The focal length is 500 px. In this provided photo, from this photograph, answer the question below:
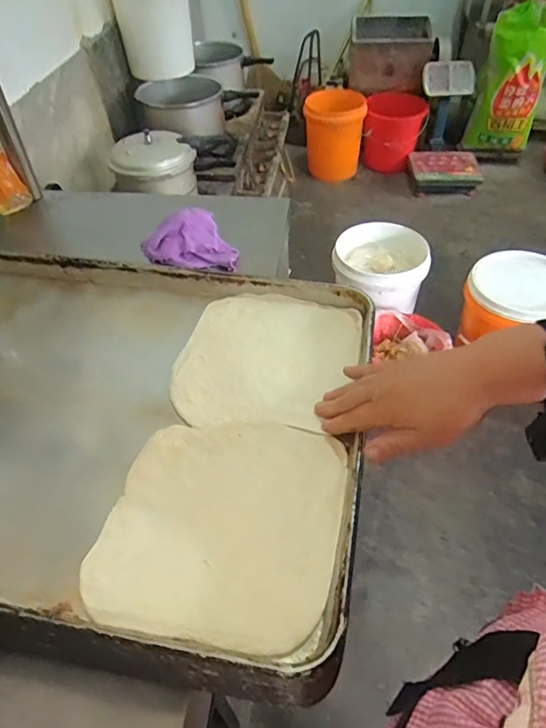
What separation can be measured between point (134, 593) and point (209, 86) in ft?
6.36

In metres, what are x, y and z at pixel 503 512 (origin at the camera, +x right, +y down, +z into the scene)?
(0.654, 0.420, 1.412)

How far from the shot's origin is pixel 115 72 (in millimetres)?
1876

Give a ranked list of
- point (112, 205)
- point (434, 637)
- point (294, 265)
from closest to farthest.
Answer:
point (112, 205) → point (434, 637) → point (294, 265)

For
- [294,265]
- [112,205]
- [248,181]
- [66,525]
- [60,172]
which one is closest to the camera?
[66,525]

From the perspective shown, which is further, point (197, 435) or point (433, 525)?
point (433, 525)

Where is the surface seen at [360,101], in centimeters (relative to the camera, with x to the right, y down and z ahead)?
(43.2, -129.0, 245.5)

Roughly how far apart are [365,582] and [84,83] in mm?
1793

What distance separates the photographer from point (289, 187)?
2.48m

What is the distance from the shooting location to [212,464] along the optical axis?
454mm

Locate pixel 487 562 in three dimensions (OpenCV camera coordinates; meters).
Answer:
(0.549, 0.508, 1.276)

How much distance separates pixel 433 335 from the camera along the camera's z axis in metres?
1.52

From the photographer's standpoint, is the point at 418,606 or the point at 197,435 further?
the point at 418,606

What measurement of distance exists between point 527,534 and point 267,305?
1.16 metres

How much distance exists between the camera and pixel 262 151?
2265 mm

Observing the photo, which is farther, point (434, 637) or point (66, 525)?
point (434, 637)

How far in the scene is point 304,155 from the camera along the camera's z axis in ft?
8.93

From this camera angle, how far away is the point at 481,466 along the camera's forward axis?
1496 millimetres

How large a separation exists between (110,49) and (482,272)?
1.55m

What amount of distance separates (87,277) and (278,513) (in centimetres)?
40.9

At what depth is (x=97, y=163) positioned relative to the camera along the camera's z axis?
69.24 inches

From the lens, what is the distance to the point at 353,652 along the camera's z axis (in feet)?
3.72

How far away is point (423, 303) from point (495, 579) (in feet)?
4.01
